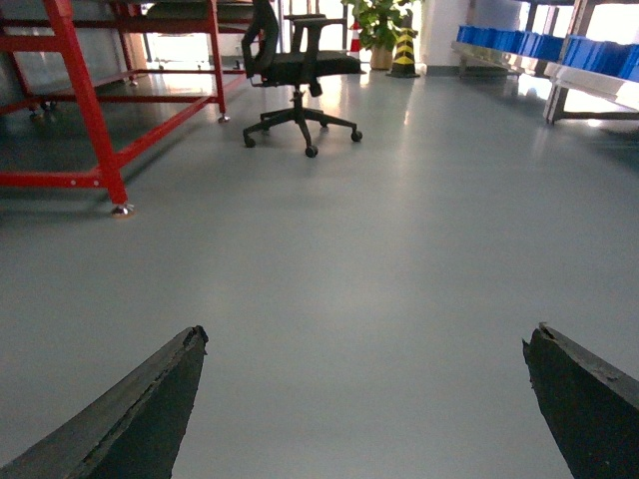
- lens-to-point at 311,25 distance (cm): 176.9
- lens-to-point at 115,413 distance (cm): 7.0
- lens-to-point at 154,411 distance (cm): 7.9
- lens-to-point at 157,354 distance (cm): 8.8
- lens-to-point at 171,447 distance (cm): 8.6
